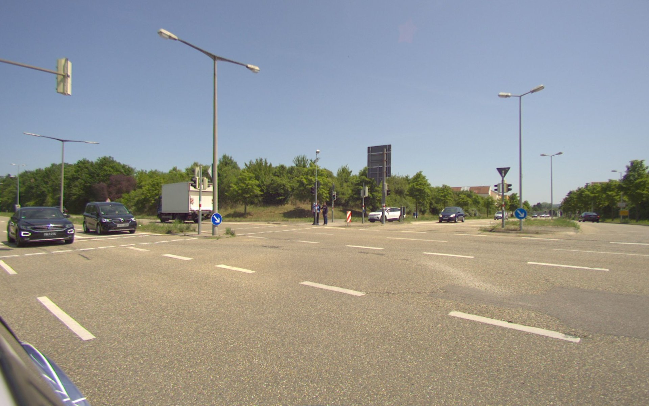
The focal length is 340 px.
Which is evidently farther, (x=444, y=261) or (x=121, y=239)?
(x=121, y=239)

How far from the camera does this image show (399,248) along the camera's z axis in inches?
448

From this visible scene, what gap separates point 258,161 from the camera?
5357 centimetres

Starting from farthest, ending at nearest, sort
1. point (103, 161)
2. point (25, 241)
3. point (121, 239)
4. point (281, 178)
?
1. point (103, 161)
2. point (281, 178)
3. point (121, 239)
4. point (25, 241)

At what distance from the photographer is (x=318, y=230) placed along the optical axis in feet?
69.6

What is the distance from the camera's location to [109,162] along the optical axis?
79.1 meters

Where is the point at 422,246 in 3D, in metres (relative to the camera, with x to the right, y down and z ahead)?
(3.67, 1.55, 12.06)

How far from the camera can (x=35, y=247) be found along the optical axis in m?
13.3

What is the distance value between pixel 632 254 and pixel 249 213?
41514mm

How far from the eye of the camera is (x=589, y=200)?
2795 inches

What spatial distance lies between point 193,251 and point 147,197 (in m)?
48.4

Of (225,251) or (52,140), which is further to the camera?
(52,140)

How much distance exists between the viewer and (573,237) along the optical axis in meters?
14.9

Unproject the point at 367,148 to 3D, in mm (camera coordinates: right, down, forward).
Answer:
(4253, -4622, 30045)

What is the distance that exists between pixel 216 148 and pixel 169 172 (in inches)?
2752

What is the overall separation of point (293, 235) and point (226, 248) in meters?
5.46

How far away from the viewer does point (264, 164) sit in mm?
53966

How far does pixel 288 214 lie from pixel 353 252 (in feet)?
118

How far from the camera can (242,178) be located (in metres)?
44.5

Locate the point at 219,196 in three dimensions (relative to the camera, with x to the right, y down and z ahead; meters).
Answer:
(-8.84, -0.50, 29.87)

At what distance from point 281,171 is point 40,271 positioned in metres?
45.0

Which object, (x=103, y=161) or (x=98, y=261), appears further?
(x=103, y=161)

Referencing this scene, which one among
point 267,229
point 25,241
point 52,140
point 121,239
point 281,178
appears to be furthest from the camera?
point 281,178
